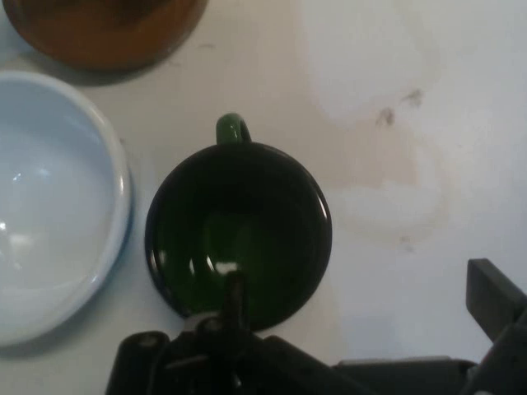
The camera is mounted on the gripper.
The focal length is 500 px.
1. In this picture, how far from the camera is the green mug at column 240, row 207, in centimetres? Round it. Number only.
26
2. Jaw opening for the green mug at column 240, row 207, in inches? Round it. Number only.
3
